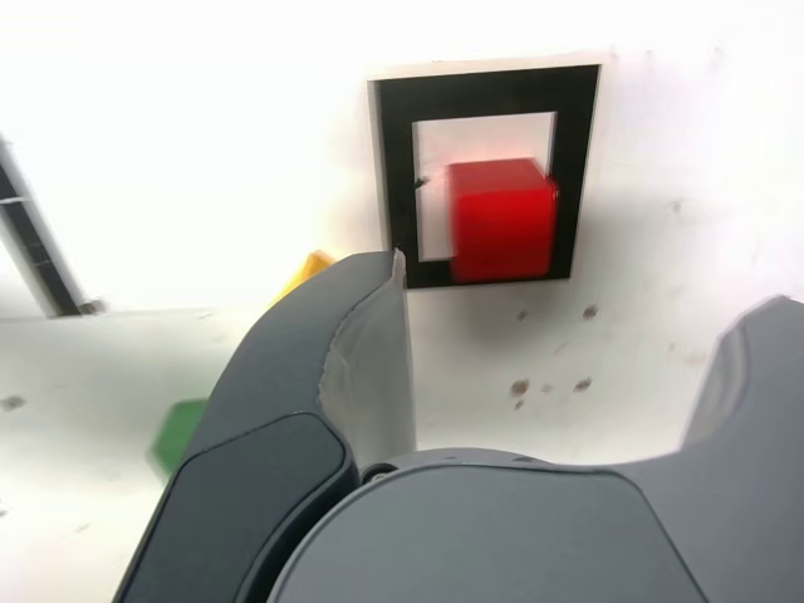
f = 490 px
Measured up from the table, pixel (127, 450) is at 0.0 cm.
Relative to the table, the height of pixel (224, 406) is 16.9 cm.
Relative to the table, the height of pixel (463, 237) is 4.2 cm.
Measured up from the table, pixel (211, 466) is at 18.1 cm.
